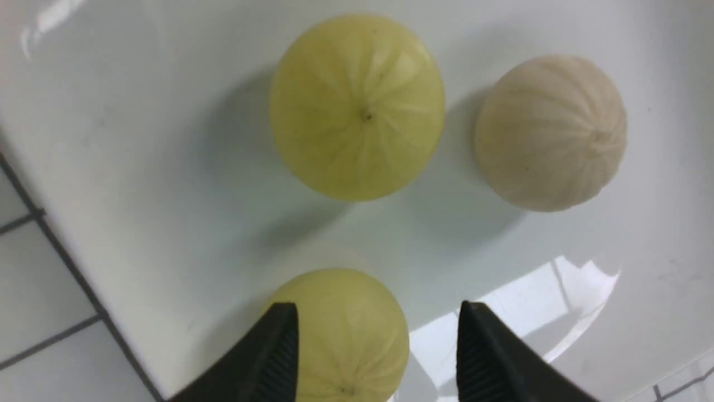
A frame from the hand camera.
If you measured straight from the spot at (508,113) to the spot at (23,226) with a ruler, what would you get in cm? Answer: Around 16cm, point to point.
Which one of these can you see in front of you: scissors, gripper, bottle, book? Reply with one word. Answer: Gripper
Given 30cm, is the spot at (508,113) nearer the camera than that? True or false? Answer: true
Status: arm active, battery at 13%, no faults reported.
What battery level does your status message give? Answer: 13%
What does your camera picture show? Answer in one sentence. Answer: Three rounded, pleated bun-like items sit on a shiny pale surface, with two dark gripper fingers at the bottom of the view.
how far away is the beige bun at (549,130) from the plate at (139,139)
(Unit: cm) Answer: They're about 13cm apart.
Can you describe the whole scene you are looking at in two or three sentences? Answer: I see a glossy, light-coloured surface holding two yellow-green bun-like items and one beige one, each with folds meeting at a point. My two black gripper fingers reach in from the bottom edge, near one of the yellow-green items. White tiles with dark grout lines show at the left and lower right.
